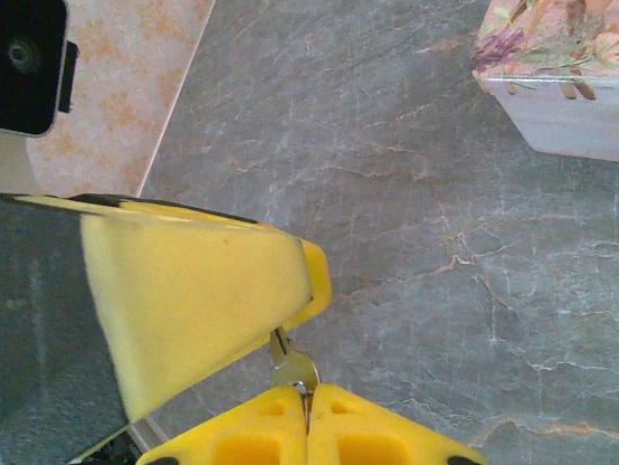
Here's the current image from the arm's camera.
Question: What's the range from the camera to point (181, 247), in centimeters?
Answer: Approx. 7.9 centimeters.

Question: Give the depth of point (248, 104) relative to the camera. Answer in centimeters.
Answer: Approx. 46.9 centimeters.

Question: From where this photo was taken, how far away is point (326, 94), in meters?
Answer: Approx. 0.391 meters.

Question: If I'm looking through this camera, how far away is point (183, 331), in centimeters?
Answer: Approx. 7.8 centimeters.

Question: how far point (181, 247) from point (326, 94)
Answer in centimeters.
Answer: Approx. 33.9 centimeters.

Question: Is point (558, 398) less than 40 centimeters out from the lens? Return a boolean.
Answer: True

